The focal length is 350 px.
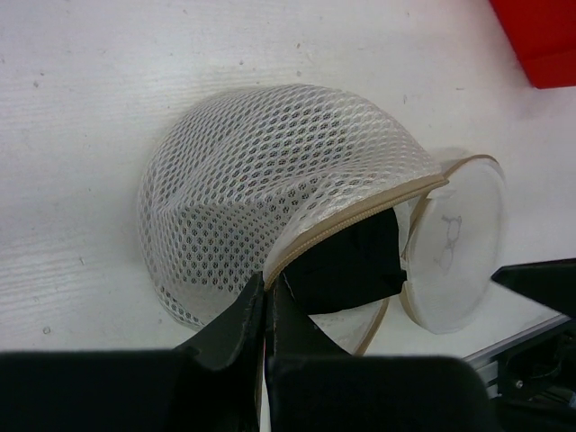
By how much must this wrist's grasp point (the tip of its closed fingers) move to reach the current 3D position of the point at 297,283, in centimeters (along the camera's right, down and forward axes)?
(1.0, 1.2, 4.9)

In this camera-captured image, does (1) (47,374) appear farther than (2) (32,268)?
No

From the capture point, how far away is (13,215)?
7.66 inches

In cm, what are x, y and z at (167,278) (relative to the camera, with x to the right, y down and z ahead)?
(-6.8, 3.2, 18.9)

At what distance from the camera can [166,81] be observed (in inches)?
8.48

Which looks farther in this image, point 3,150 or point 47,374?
point 3,150

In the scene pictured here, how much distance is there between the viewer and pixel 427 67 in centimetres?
29.3

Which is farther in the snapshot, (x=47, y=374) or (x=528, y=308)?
(x=528, y=308)

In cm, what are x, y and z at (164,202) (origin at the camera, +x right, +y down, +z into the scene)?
(-6.8, -0.9, 18.3)

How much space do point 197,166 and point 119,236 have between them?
8.4 centimetres

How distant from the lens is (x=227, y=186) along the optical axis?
154mm

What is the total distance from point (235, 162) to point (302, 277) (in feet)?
0.254

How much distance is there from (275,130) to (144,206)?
0.317 feet

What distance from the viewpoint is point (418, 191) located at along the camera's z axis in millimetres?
127

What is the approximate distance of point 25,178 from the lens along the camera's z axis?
0.637 feet

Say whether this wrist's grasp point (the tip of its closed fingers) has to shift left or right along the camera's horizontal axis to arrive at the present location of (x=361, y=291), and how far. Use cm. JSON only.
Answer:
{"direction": "right", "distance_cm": 5.0}

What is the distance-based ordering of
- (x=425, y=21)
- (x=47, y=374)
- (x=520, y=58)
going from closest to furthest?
(x=47, y=374) → (x=425, y=21) → (x=520, y=58)

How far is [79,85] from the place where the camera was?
7.78 inches

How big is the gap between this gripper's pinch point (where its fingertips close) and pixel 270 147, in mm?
56

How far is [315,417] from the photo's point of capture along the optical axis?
0.099ft

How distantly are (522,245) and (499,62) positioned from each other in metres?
0.194

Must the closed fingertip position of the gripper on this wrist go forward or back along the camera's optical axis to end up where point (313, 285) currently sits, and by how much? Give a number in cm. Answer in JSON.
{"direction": "forward", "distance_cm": 5.4}

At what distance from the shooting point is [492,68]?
32.3 centimetres

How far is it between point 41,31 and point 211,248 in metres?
0.153

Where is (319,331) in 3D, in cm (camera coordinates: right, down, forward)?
(0.6, 2.8, 8.6)

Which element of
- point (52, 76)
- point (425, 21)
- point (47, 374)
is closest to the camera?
point (47, 374)

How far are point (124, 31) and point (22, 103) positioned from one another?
69mm
